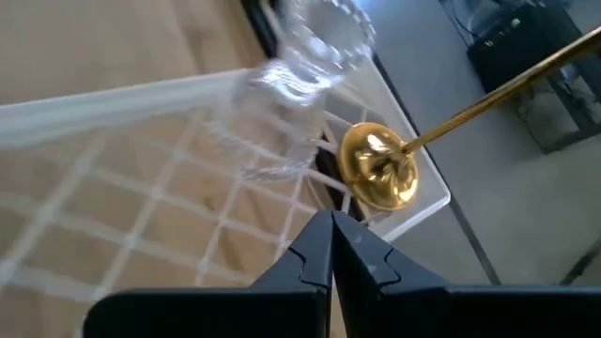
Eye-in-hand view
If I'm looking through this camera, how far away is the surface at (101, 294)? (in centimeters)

24.1 centimeters, roughly.

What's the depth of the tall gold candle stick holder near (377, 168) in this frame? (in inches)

Its depth is about 7.9 inches.

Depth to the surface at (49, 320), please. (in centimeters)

22.3 centimeters.

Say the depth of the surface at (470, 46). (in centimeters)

Approximately 237.1 centimeters.

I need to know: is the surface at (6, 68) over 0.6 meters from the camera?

no

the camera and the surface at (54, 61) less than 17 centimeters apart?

no

